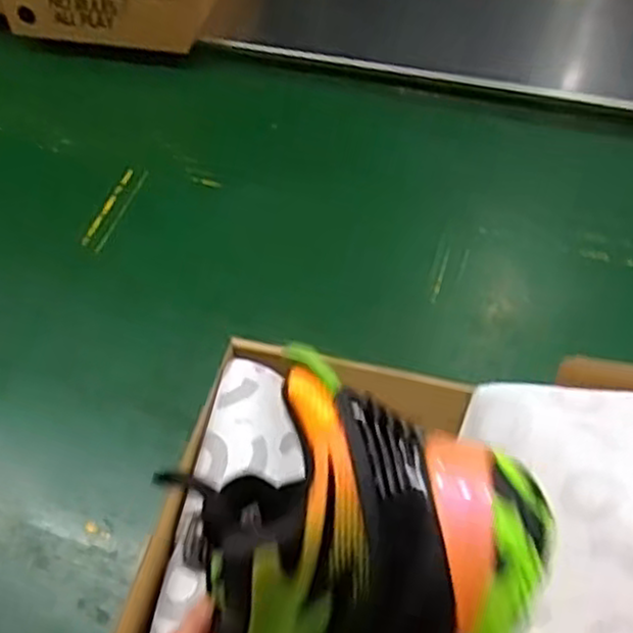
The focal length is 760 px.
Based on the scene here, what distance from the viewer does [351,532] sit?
266 mm

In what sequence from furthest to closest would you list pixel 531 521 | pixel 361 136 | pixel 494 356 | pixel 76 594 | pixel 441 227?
pixel 361 136
pixel 441 227
pixel 494 356
pixel 76 594
pixel 531 521

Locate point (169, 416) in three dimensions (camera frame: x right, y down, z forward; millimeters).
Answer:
(-135, 92, 686)

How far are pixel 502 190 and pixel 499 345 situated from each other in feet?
0.666

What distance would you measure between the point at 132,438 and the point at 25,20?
0.632 metres

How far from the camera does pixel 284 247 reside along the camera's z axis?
2.662ft

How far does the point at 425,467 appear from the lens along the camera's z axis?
0.888 feet

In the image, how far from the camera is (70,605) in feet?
1.821

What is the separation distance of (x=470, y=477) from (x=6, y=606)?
0.445 meters

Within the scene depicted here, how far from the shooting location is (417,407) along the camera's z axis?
1.828ft

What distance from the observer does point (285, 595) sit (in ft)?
0.890

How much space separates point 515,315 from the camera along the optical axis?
0.768 metres

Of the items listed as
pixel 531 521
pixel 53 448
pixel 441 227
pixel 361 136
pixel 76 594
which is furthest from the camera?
pixel 361 136

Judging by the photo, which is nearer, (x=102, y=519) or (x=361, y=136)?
(x=102, y=519)

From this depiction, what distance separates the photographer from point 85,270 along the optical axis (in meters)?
0.789

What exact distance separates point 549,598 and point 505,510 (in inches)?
8.51

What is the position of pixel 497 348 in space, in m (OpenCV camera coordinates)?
(0.167, 0.034, 0.737)

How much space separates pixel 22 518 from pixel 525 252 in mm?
554

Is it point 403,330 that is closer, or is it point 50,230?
point 403,330

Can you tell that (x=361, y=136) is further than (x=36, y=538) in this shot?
Yes

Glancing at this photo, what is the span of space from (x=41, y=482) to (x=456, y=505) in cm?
47.0

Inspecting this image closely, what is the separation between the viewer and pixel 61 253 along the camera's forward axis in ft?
2.644

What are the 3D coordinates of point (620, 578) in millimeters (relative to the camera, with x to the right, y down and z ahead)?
(165, 144, 420)
